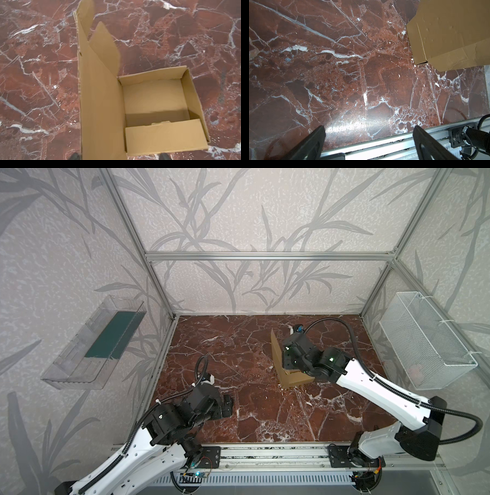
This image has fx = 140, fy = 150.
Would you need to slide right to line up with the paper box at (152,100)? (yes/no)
yes
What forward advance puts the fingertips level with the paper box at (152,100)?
22.4 cm
